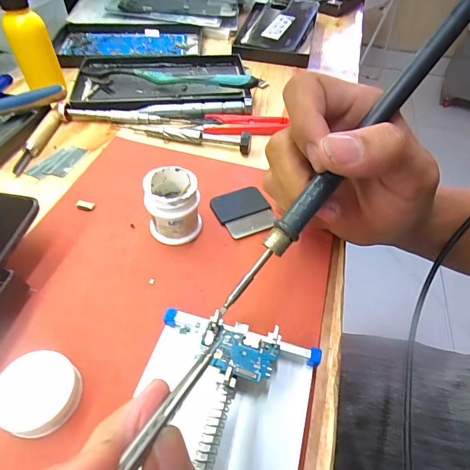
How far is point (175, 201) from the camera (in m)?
0.208
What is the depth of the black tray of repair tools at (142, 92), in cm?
36.3
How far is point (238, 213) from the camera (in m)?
0.247
